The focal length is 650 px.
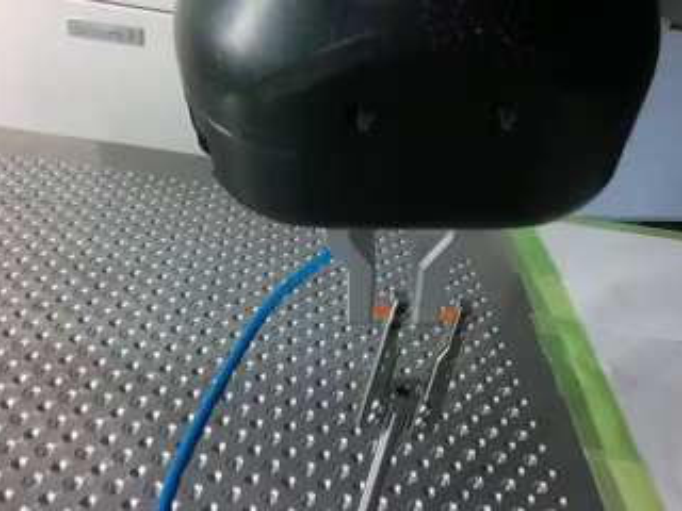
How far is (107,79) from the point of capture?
108.5 centimetres

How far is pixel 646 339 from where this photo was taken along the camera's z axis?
549 millimetres

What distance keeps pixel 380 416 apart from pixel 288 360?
0.194m

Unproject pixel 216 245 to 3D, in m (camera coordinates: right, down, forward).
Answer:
(-0.105, -0.008, 0.544)

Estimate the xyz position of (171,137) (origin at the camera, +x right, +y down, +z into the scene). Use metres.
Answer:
(-0.292, -0.204, 1.128)

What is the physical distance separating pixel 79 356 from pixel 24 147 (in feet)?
1.024

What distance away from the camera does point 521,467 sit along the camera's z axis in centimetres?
39.2

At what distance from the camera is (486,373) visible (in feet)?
1.516

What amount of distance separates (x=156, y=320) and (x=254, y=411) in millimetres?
108

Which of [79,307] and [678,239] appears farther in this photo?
[678,239]

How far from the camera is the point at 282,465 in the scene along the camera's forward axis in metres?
0.362

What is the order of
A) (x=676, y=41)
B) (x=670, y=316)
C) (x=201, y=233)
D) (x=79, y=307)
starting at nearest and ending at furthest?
(x=79, y=307), (x=201, y=233), (x=670, y=316), (x=676, y=41)

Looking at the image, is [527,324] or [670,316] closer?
[527,324]

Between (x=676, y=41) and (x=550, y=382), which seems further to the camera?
(x=676, y=41)

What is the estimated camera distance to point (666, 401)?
481mm

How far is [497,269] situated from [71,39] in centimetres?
82.1

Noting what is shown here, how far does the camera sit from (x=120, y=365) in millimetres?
407

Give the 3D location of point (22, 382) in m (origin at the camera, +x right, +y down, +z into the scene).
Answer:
(-0.189, 0.075, 0.384)

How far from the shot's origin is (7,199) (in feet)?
1.799

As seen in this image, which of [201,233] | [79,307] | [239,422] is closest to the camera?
[239,422]

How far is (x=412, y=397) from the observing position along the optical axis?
0.251m

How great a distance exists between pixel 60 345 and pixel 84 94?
79.2 cm

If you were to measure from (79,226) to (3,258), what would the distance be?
68mm
